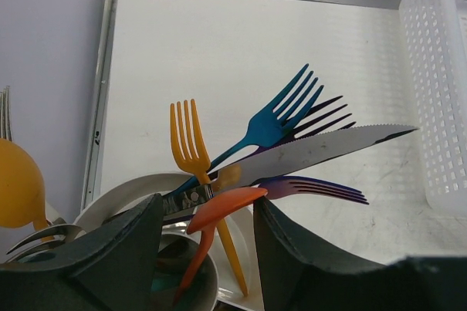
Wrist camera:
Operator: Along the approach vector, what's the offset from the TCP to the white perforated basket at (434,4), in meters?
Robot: 0.235 meters
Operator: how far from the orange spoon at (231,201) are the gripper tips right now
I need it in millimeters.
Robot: 31 millimeters
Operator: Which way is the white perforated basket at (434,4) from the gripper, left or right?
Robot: right
